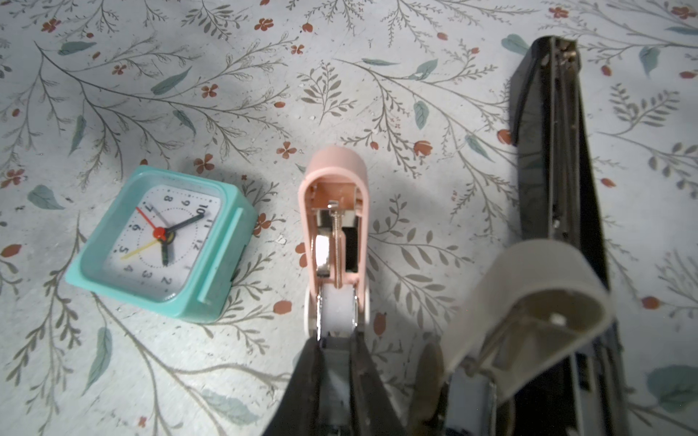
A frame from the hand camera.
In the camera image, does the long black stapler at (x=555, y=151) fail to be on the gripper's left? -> Yes.
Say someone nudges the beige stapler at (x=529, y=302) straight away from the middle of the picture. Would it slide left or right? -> Right.
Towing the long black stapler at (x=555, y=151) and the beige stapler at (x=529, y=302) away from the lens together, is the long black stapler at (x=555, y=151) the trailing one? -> No.
